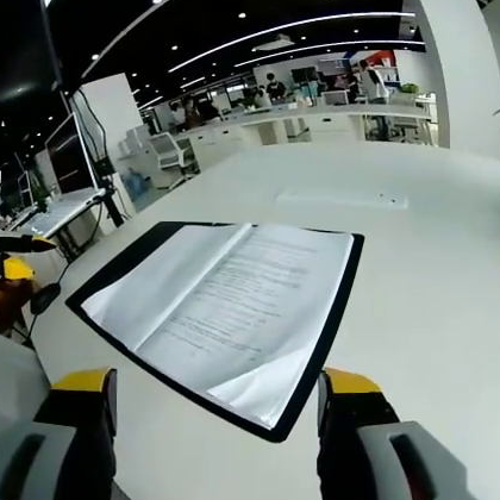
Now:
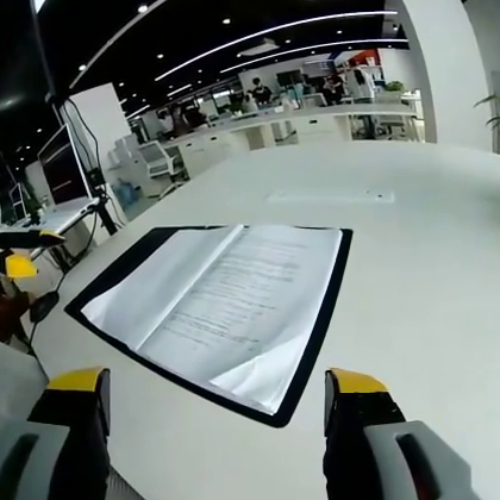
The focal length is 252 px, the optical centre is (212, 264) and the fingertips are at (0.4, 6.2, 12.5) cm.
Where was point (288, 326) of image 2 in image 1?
[292, 336]
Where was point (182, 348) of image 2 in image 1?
[182, 353]
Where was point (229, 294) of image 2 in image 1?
[233, 298]
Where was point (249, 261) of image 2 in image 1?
[255, 263]
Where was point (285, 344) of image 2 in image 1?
[288, 355]
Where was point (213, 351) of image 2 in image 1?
[213, 359]
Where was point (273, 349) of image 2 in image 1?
[275, 360]
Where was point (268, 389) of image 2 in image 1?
[268, 403]
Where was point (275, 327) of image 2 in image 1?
[279, 336]
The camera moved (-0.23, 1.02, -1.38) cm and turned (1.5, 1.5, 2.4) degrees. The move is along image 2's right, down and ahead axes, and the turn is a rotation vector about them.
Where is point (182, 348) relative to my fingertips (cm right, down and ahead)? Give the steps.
Same point in image 1: (182, 353)
Lens distortion: too large to triangulate
Depth ≈ 27.6 cm
Right of the camera ≈ -3.4 cm
Down from the camera ≈ 9.6 cm
From the fingertips = (right, down, depth) - fingertips = (-3.4, 9.6, 27.6) - (0.4, 6.2, 12.5) = (-3.8, 3.4, 15.1) cm
Between the fingers? no
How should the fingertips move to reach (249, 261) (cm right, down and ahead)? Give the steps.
Same point in image 1: (255, 263)
Lens distortion: small
With the camera's turn undone = (255, 263) rotated by (-1.5, -1.5, -2.4) degrees = (248, 268)
Parallax in y = 268 - 261 = 7 px, too small to triangulate
Depth ≈ 36.9 cm
Right of the camera = (x - centre x) * depth / focal length = (249 - 212) * 36.9 / 252 = 5.4 cm
Down from the camera = (y - centre y) * depth / focal length = (261 - 264) * 36.9 / 252 = -0.4 cm
From the fingertips = (right, down, depth) - fingertips = (5.4, -0.4, 36.9) - (0.4, 6.2, 12.5) = (5.0, -6.6, 24.4) cm
Between the fingers? no
